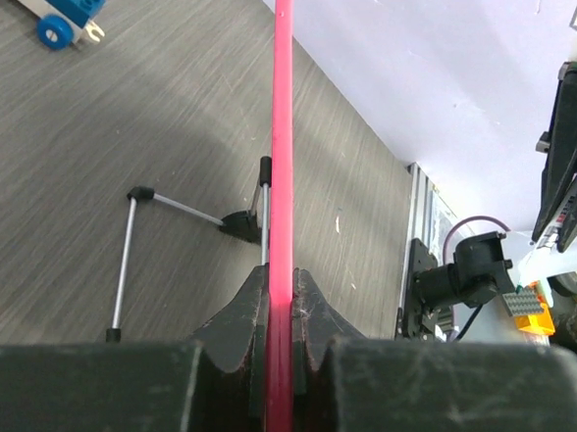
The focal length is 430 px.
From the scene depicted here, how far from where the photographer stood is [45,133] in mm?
347

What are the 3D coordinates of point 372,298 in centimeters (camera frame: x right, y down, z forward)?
(11.6, 11.5, 58.7)

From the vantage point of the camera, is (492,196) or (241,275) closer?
(241,275)

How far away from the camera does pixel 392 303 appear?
2.025 ft

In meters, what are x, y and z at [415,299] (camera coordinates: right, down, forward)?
(0.195, 0.129, 0.650)

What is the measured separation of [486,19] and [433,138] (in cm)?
22.8

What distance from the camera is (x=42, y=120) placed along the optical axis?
0.35 m

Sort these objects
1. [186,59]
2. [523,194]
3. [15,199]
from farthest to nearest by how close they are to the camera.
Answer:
[523,194] > [186,59] > [15,199]

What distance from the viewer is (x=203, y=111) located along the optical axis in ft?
1.62

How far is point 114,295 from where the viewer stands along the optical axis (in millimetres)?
336

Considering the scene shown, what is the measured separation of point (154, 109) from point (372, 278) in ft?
1.20

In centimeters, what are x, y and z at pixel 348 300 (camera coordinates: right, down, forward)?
(7.8, 10.9, 54.7)

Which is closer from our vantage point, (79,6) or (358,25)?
(79,6)

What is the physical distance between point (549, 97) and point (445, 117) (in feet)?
0.55

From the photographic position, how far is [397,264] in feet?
2.21

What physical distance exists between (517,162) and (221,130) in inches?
23.91

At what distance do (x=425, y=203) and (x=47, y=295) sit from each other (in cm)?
70.3

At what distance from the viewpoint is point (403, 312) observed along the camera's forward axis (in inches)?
24.72

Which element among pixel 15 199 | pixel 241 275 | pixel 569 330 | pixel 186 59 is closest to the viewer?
pixel 15 199

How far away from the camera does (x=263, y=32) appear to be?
662mm

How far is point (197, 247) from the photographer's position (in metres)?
0.41

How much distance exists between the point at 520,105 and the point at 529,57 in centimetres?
8.6

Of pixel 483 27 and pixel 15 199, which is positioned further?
pixel 483 27
